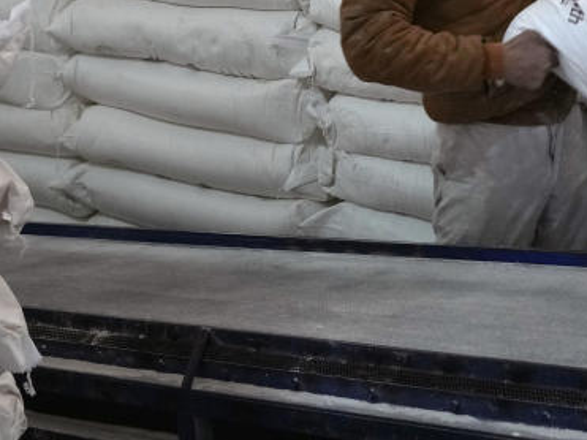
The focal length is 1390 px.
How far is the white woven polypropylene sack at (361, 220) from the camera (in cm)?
324.8
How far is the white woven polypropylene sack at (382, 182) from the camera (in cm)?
316.8
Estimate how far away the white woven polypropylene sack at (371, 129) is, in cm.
315.2
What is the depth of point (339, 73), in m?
3.234
